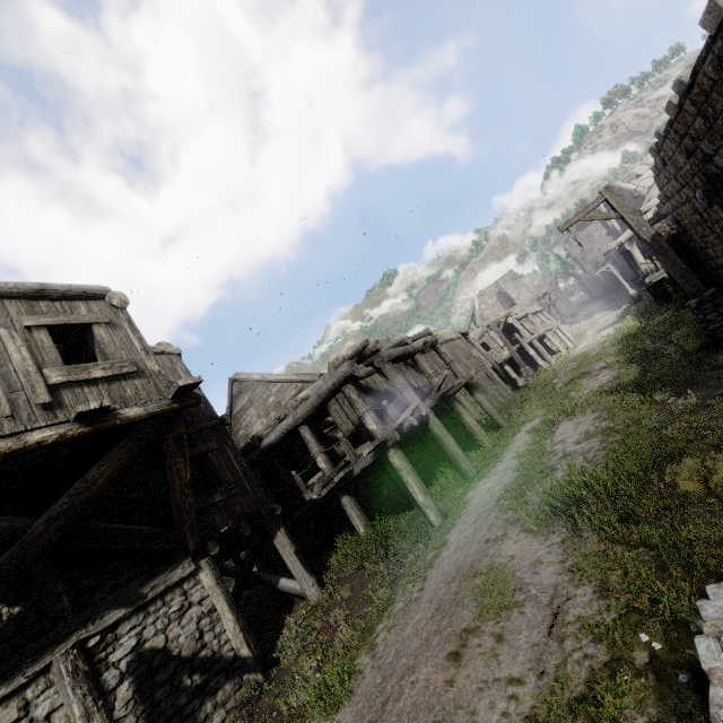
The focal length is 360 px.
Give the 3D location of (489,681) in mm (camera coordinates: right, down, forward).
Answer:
(1307, 3265, 3686)

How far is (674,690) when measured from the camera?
270cm

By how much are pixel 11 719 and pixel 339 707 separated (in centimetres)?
464

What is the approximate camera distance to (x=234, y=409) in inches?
675

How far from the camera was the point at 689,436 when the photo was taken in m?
5.75

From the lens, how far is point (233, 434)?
57.8 ft

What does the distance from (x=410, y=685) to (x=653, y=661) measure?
8.74 ft

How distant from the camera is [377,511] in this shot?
42.6ft

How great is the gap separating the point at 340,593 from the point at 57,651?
5.28 m

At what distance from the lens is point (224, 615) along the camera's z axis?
24.5 feet

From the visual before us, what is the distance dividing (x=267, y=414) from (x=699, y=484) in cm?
1416

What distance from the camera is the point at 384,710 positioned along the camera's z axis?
4211 millimetres

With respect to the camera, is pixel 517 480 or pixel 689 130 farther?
pixel 689 130

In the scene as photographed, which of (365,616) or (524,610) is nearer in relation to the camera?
(524,610)

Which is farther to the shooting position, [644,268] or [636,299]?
[636,299]

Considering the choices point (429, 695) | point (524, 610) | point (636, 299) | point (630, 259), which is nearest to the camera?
point (429, 695)

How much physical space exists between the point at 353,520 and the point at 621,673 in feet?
27.5

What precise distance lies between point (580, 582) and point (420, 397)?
1244cm

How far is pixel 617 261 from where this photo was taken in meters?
51.3

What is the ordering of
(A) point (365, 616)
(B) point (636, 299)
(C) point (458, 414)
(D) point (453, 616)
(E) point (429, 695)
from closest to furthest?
(E) point (429, 695) < (D) point (453, 616) < (A) point (365, 616) < (C) point (458, 414) < (B) point (636, 299)

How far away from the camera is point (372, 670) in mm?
5027

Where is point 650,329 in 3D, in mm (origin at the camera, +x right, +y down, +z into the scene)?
(12345, -1377, 15461)

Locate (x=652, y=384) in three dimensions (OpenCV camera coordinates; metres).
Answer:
(7.04, 0.56, 8.75)
